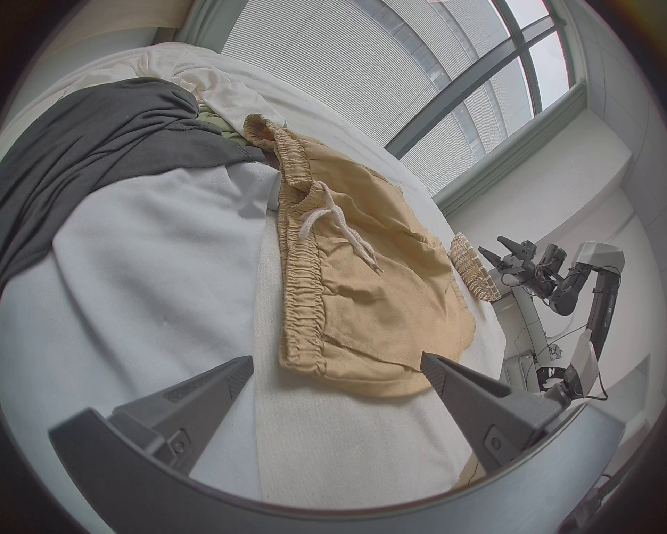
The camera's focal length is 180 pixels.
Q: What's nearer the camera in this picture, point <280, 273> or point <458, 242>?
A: point <280, 273>
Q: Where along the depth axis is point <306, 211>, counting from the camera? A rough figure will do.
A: ~0.17 m
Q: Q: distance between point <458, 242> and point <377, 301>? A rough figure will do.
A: ~0.52 m
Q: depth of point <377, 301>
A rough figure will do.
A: ~0.18 m
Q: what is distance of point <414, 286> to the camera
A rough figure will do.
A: ~0.27 m
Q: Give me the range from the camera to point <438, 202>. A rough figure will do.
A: ~1.60 m
